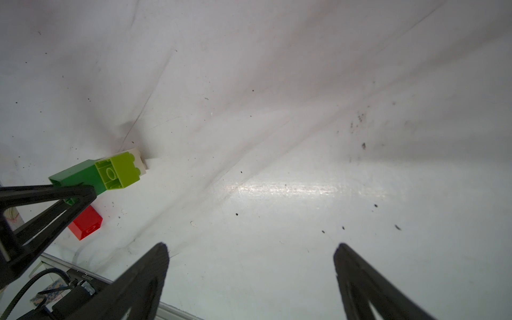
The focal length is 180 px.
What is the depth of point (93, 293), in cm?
41.8
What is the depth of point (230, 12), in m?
0.131
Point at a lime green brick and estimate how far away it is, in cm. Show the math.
Position in the image: (118, 171)
Opposite edges: (113, 156), (123, 187)
Size in pixels = √((123 − 113)² + (187 − 156)²) = 33 px
Physical size ≈ 3.2 cm
Depth = focal length × physical size ÷ size in pixels = 180 × 3.2 ÷ 33 = 17.5 cm
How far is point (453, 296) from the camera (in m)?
0.133
